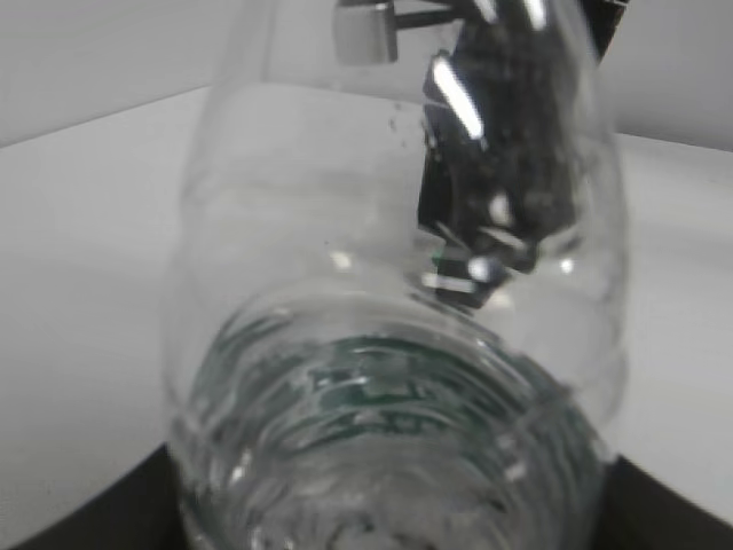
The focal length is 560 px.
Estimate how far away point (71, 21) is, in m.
0.45
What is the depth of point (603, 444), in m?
0.21
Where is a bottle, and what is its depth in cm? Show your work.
Location: (482, 297)
Endpoints: (170, 275), (625, 275)
Apparent span = 625 - 170 = 455 px
Real span ≈ 25.5 cm
Depth = focal length × real span / apparent span = 560 × 25.5 / 455 = 31.4 cm
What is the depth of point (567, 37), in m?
0.57
